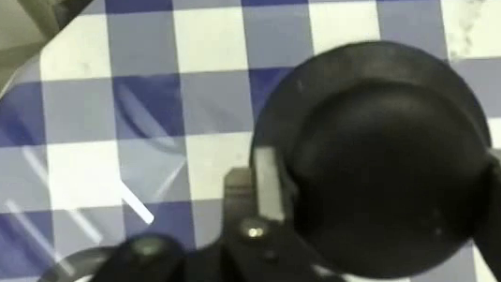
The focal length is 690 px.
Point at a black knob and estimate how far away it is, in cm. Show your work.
Position in the image: (390, 182)
Endpoints: (330, 51), (434, 268)
Size in the image = sqrt((434 - 330)^2 + (268 - 51)^2) = 241 px
Actual size ≈ 5.8 cm
Depth = focal length * actual size / size in the image = 690 * 5.8 / 241 = 16.6 cm
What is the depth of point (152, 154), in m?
0.436
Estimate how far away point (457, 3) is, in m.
0.450
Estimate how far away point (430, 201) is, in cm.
15.4
